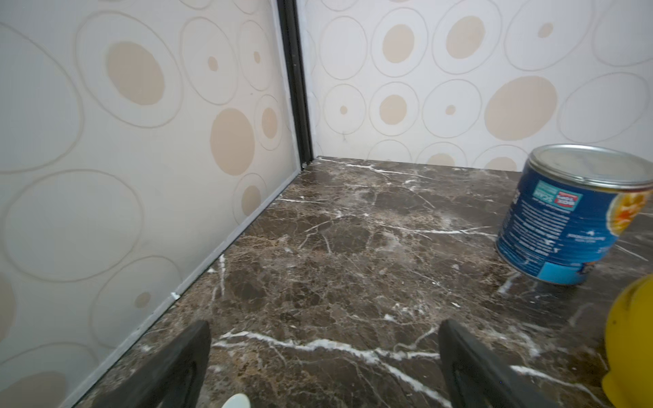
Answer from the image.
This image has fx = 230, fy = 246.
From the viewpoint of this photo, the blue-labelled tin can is 190 mm away.
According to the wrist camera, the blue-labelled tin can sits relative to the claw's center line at 13 mm up.
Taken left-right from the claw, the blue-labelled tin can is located 217 mm to the right.
